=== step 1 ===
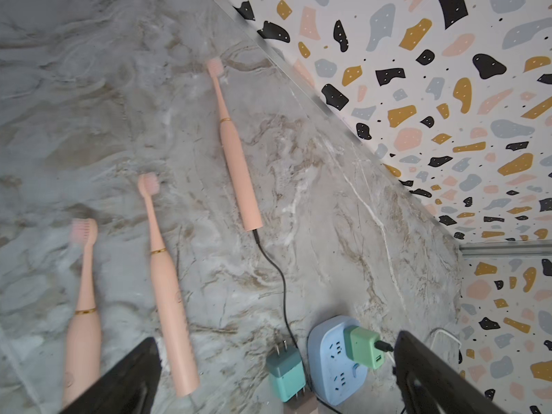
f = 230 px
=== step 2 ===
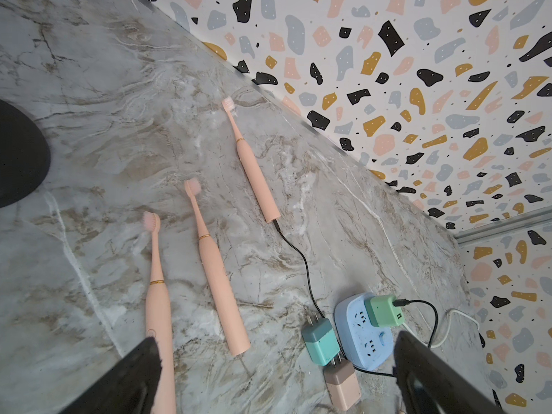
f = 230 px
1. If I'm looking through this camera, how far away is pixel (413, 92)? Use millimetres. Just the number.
481
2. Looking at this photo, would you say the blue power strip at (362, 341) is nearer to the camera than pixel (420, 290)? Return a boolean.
True
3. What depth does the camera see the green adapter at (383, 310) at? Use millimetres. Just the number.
354
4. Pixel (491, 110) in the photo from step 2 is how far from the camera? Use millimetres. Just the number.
485
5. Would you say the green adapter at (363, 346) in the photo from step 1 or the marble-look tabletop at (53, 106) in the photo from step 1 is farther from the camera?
green adapter
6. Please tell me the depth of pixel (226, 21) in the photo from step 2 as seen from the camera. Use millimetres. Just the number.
433
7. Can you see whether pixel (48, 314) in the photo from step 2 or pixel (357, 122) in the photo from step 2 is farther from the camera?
pixel (357, 122) in the photo from step 2
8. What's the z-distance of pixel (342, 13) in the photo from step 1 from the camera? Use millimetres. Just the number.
343
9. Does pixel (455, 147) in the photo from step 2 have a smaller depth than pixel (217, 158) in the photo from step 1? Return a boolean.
False
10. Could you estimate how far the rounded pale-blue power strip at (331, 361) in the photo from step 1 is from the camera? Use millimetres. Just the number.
321
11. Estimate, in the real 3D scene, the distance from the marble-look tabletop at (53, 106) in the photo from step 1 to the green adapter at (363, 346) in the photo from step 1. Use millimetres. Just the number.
431
